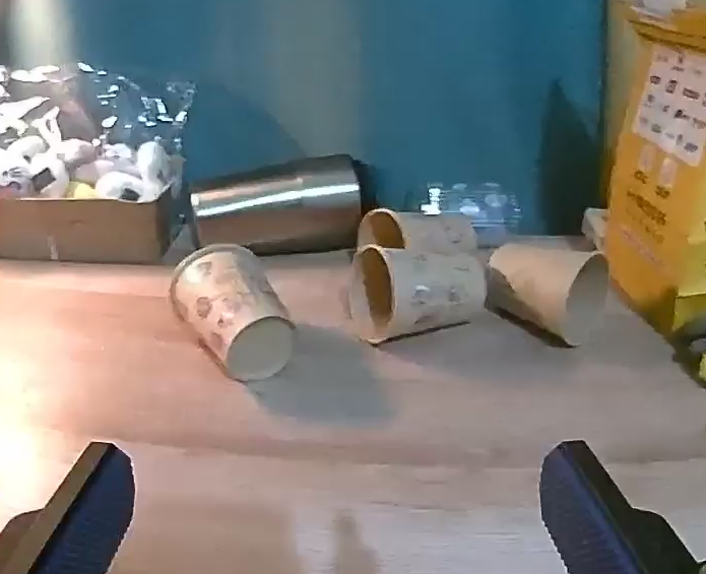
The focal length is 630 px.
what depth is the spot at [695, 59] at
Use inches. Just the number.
16.1

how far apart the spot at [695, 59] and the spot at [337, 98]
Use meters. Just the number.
0.343

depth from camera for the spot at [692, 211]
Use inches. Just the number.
16.3

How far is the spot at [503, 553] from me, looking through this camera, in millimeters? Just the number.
284

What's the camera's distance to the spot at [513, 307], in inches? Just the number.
18.7

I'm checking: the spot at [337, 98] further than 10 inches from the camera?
yes

